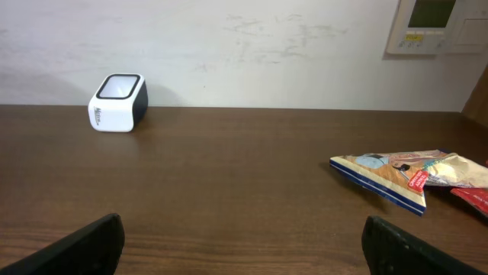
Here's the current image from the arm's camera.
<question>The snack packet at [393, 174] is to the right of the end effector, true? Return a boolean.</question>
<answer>true</answer>
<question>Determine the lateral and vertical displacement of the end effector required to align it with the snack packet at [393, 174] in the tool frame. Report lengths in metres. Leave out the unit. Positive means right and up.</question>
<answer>0.190, -0.100</answer>
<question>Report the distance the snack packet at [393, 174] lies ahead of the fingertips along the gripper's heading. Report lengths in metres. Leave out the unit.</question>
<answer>0.191</answer>
